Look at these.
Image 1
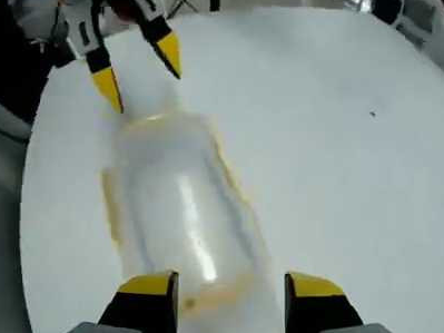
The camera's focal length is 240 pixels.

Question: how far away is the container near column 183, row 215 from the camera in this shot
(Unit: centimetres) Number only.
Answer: 25.1

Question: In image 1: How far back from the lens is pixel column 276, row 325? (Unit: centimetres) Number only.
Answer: 18.5

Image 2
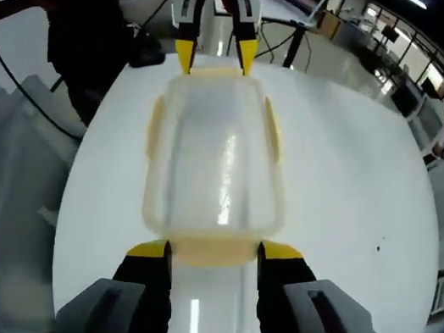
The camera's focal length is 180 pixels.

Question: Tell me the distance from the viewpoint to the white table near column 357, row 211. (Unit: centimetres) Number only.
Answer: 26.3

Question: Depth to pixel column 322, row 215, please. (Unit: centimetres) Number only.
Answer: 25.3

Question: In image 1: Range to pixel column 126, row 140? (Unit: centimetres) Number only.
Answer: 31.0

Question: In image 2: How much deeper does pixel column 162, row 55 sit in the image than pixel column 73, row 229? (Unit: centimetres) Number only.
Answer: 19.2

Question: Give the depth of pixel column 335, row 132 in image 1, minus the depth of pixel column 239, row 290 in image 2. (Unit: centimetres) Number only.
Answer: 12.5

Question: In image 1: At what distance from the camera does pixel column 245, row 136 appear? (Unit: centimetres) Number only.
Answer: 31.0

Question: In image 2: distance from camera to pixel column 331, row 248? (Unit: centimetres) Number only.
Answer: 22.8

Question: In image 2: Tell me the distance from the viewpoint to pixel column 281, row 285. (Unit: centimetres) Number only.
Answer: 6.3

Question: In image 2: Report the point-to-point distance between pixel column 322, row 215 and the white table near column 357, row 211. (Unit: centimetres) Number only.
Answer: 9.8

